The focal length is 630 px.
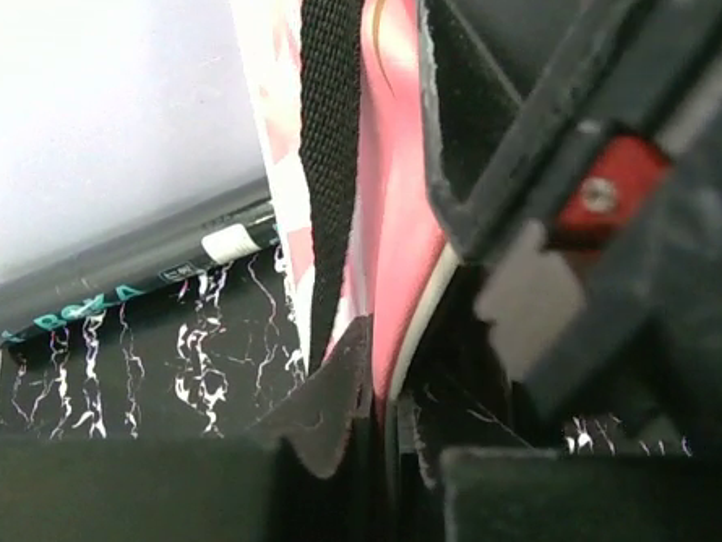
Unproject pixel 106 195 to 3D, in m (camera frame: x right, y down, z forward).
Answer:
(-0.251, -0.075, 0.634)

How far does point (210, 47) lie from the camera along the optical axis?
51.0cm

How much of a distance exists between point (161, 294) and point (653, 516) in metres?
0.66

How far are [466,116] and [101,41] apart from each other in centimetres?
48.9

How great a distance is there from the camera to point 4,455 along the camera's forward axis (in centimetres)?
3.5

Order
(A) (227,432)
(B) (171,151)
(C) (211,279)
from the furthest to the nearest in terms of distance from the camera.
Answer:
(C) (211,279) > (B) (171,151) > (A) (227,432)

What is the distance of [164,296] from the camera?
656 millimetres

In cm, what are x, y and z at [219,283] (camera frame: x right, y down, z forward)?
(-14.0, 1.2, 64.0)

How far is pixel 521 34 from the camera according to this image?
7.1 centimetres

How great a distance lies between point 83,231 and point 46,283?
68mm

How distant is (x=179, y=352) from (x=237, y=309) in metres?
0.07

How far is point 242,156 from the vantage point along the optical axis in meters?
0.63

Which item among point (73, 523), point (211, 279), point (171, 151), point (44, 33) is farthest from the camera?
point (211, 279)

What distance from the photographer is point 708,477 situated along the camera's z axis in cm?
3.2

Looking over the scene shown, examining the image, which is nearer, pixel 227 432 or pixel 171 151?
pixel 227 432

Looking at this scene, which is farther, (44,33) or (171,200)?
(171,200)

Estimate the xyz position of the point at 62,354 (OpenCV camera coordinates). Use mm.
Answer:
(-307, 86, 668)

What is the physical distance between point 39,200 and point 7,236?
0.07 meters

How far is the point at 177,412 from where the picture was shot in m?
0.59

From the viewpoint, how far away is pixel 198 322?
627 millimetres

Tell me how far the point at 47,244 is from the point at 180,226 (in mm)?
176

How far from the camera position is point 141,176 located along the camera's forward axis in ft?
2.03

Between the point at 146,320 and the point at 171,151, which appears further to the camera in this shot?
the point at 146,320
